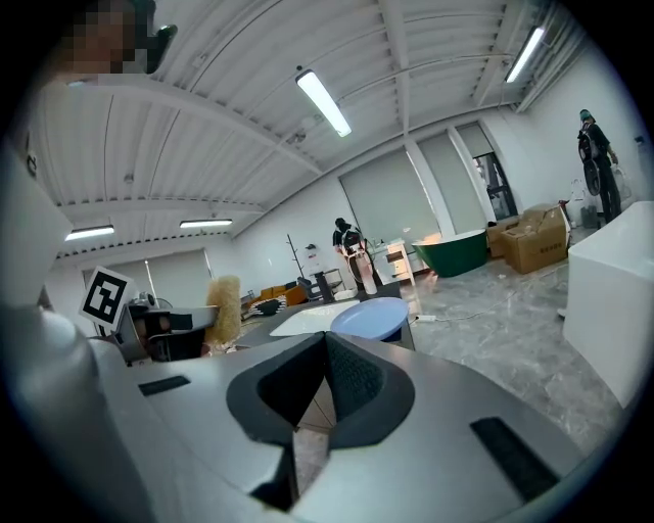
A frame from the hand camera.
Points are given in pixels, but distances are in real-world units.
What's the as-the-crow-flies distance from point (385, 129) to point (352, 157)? Roughly 2.9 feet
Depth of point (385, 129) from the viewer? Roughly 7.8 feet
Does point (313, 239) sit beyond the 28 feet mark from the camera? No
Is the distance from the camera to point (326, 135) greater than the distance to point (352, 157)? No
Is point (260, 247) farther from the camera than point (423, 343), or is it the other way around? Point (260, 247)
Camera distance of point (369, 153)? Roughly 9.4 feet
